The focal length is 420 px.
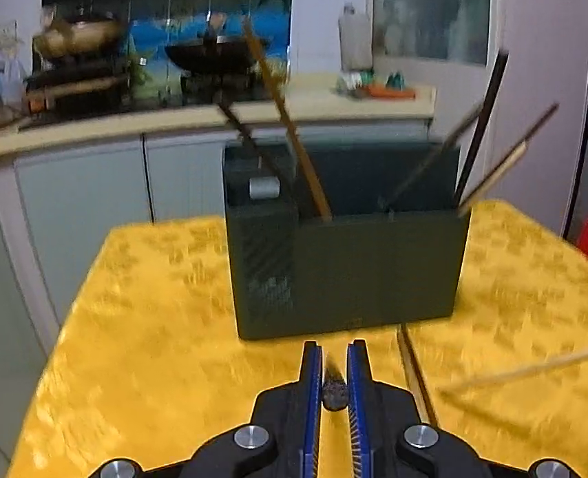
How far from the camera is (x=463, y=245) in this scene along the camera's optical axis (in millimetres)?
362

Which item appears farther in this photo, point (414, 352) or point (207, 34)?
point (207, 34)

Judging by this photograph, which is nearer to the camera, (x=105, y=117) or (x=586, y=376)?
(x=586, y=376)

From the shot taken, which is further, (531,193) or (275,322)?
(531,193)

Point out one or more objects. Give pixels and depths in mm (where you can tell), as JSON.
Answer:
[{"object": "dark chopstick", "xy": [333, 392]}, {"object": "yellow tablecloth", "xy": [164, 346], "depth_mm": 371}, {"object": "dark green utensil holder", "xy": [347, 271], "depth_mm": 355}]

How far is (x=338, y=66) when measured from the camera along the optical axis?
1.535 m

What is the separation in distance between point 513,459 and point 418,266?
185 millimetres

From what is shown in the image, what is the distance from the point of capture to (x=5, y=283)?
38.19 inches

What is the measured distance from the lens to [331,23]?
145.8cm

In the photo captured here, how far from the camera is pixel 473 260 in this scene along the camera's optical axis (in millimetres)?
505

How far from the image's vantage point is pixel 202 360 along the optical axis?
35.5 cm

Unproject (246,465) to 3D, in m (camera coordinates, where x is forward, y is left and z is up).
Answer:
(0.067, 0.009, -0.040)

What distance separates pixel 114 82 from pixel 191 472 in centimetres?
116.9

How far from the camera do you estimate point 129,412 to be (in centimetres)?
29.5

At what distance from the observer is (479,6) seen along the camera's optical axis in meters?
0.801

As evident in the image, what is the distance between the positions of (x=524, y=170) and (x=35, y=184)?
122.5 centimetres

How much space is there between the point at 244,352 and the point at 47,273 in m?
0.959

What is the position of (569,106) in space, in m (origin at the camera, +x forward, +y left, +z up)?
(0.854, -0.673, 0.337)
